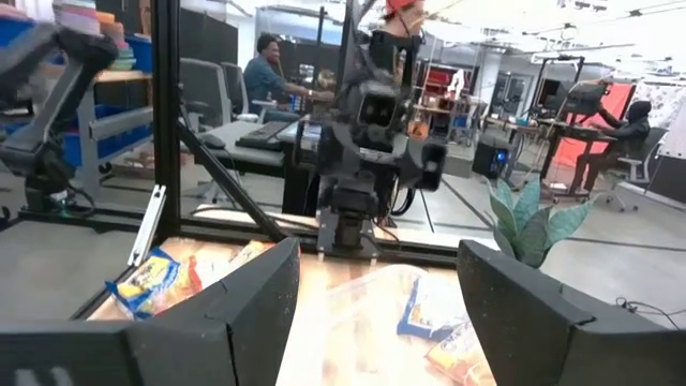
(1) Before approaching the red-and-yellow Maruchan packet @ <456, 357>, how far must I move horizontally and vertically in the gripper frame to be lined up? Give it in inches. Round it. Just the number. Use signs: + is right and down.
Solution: [+5, +12]
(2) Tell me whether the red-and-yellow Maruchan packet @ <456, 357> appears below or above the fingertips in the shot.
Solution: below
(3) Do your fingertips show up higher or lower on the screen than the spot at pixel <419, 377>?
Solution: higher
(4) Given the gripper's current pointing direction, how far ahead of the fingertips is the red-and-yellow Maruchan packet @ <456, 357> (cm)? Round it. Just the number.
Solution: 26
